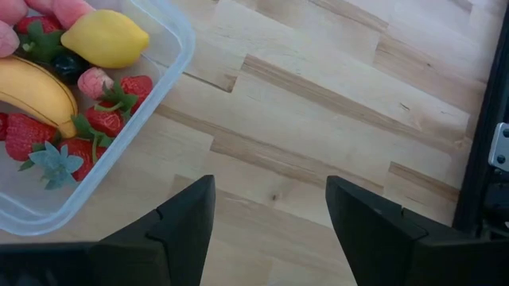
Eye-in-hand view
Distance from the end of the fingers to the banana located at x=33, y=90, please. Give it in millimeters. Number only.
193
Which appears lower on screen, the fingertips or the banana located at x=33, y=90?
The fingertips.
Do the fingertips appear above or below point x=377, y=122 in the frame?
Below.
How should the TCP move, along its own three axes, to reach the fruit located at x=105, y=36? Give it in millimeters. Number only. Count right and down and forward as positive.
[-122, -63, 112]
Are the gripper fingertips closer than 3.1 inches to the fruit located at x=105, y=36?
No.
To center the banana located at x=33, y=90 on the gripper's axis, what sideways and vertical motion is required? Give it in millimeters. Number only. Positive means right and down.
[-169, -26]
